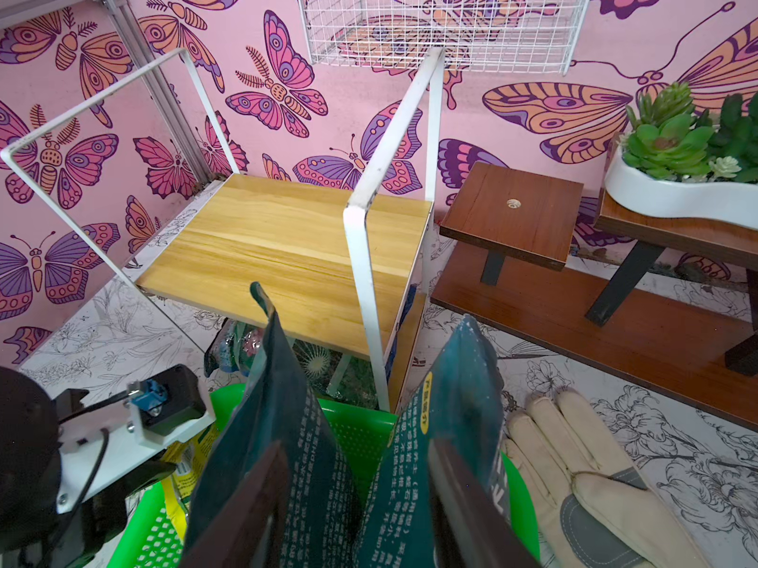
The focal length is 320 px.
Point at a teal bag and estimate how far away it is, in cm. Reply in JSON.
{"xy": [277, 412], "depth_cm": 15.9}
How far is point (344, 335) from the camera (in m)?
0.284
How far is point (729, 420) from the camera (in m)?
0.390
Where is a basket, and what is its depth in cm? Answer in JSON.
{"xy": [150, 547], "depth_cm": 31.5}
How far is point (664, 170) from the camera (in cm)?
26.7
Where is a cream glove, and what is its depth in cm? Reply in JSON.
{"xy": [605, 521], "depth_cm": 33.8}
